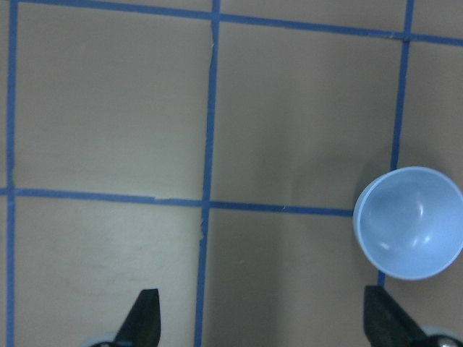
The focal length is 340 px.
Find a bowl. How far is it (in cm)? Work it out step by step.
Pixel: (409, 211)
Edge pixels: (408, 167), (408, 279)
Size in the image = 279 - 167 = 112 px
Actual size ~ 13.2 cm
Distance = focal length * actual size / size in the image = 340 * 13.2 / 112 = 40.1 cm
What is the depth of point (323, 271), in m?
0.446
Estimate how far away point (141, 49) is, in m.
0.412
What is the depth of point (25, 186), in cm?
41.6
